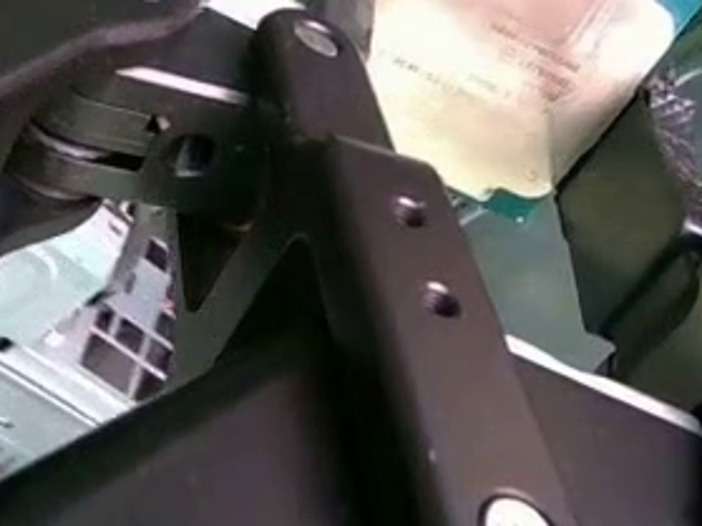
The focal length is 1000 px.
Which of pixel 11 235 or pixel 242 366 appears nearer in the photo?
pixel 242 366

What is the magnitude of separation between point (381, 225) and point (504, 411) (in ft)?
0.063

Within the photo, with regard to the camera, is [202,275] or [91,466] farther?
[202,275]

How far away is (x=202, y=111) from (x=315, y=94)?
0.012 m

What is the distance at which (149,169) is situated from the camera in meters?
0.104

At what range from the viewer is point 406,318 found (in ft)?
0.247

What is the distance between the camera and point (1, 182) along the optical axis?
101mm

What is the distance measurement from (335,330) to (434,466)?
1.7cm

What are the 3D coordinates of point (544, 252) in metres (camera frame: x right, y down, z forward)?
(0.062, -0.003, 0.319)

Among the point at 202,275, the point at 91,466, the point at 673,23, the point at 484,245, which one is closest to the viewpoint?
the point at 91,466

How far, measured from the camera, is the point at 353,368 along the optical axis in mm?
75

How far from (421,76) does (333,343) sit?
0.239 feet

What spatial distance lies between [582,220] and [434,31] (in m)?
0.036

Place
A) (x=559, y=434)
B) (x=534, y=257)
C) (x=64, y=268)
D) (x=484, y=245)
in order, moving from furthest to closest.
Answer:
(x=484, y=245), (x=534, y=257), (x=64, y=268), (x=559, y=434)

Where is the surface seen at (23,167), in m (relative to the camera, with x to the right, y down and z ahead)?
(-0.033, -0.010, 0.101)

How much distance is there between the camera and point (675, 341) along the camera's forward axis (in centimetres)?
11.6

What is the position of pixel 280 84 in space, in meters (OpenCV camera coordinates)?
(-0.007, -0.018, 0.100)

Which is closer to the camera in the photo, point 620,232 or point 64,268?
point 620,232

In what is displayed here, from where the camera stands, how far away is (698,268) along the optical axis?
121mm

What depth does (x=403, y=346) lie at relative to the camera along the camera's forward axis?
73 millimetres

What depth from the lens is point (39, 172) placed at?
3.99 inches

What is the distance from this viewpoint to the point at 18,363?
0.317 m

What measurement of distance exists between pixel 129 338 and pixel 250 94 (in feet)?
0.828
